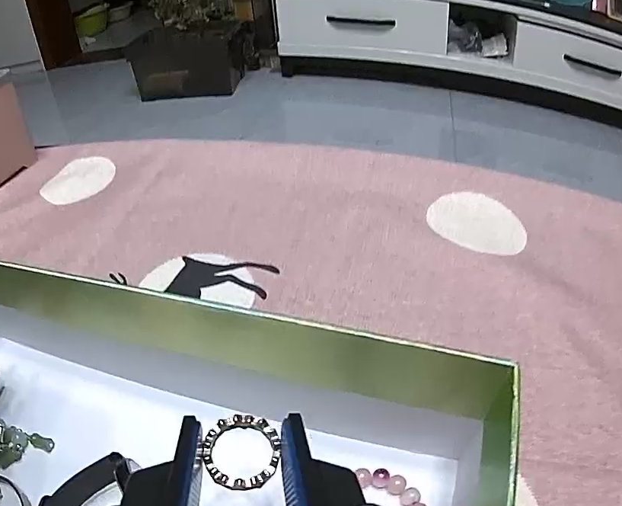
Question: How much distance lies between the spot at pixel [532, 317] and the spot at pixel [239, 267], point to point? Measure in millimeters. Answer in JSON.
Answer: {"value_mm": 179}

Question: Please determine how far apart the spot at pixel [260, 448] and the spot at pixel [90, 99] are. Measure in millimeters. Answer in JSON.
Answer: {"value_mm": 1998}

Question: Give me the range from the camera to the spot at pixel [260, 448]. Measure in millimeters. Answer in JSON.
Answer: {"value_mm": 123}

